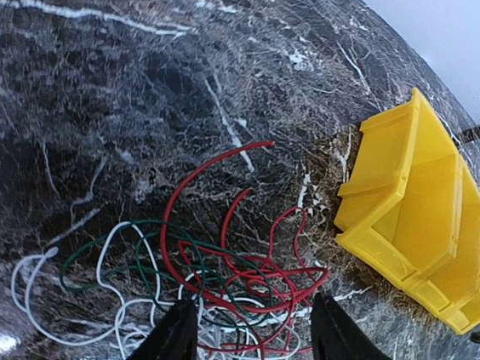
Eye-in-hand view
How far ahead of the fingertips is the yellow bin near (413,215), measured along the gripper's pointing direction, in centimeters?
18.8
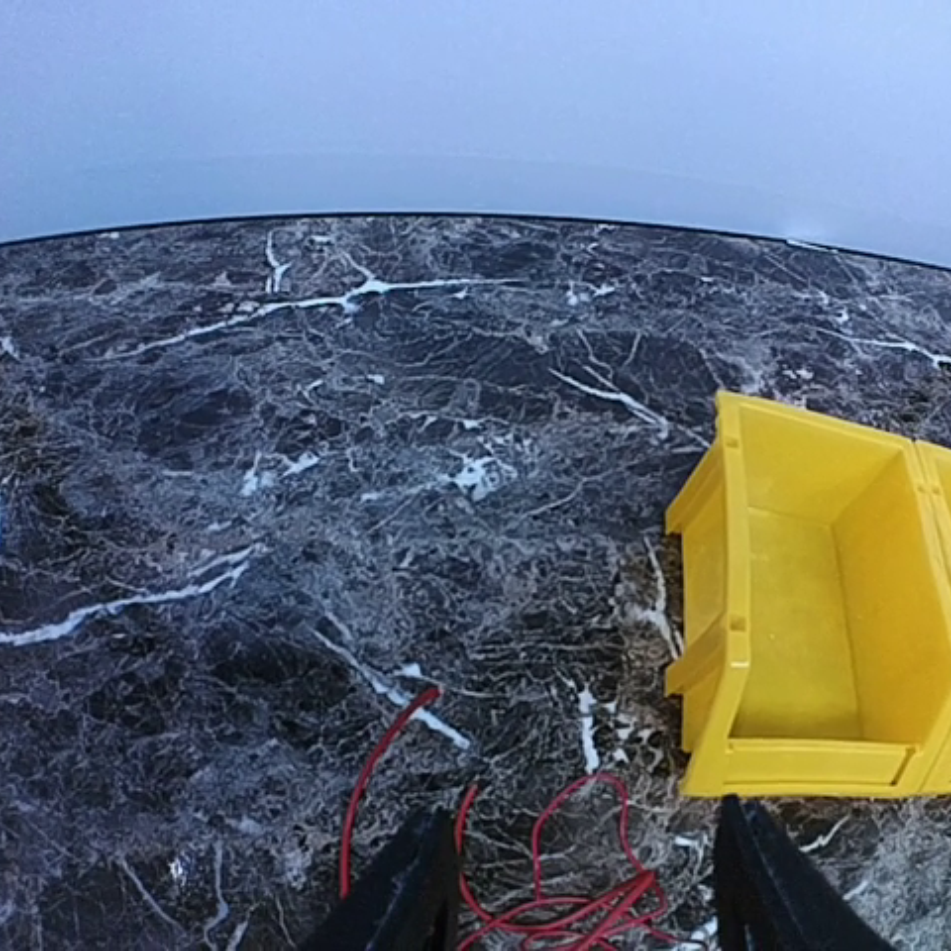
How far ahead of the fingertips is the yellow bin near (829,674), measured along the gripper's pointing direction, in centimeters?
19.6
